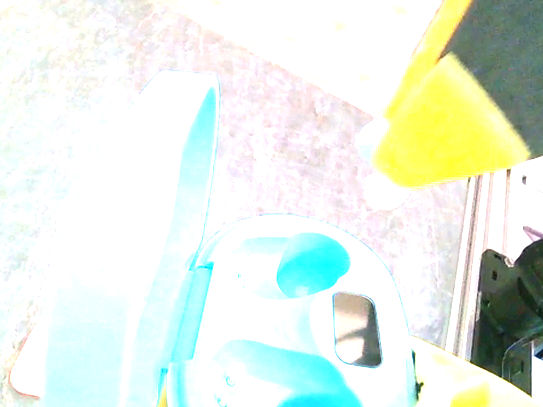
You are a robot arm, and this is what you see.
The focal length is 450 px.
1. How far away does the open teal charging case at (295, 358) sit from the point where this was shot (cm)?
7.2cm
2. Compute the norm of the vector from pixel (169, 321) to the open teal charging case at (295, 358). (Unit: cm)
2.2cm
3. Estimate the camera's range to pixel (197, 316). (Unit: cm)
7.6cm
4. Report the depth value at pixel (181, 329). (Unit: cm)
7.5cm
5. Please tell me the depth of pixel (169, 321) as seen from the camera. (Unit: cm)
7.6cm
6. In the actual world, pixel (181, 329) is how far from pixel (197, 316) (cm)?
0.3cm
